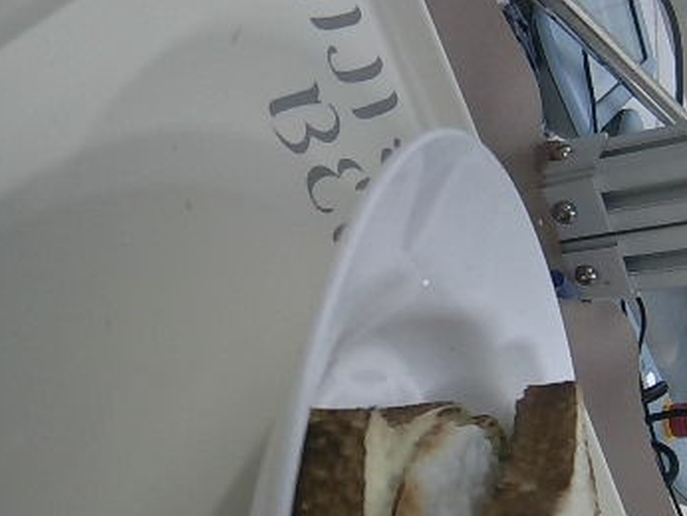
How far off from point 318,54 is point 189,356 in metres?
0.104

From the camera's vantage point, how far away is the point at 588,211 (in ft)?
1.252

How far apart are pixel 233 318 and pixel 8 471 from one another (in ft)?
0.236

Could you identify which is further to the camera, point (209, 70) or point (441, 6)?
point (441, 6)

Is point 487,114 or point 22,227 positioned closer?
point 22,227

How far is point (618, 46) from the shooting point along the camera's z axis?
25.59 inches

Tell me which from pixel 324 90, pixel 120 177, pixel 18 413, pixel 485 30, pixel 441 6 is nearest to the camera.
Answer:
pixel 18 413

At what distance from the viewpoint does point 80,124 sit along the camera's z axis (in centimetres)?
19.0

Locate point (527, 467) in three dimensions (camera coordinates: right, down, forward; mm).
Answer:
(39, 44, 196)

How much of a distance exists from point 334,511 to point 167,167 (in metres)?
0.088

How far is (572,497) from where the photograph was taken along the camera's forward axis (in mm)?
188

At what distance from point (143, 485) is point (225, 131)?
0.292ft

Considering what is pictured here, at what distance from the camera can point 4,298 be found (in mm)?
168

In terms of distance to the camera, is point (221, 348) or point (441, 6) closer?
point (221, 348)

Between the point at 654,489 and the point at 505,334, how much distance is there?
0.735 ft

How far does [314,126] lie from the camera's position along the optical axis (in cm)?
26.1

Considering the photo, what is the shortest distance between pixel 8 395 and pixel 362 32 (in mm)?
170

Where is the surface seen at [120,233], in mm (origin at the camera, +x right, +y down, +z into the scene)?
(-48, -5, 195)

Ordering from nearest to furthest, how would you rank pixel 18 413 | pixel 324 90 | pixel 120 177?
pixel 18 413, pixel 120 177, pixel 324 90

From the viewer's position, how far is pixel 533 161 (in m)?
0.389

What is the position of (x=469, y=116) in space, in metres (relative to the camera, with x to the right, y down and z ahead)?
(0.042, -0.047, 0.317)

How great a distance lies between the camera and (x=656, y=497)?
18.99 inches

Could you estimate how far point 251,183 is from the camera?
0.234m
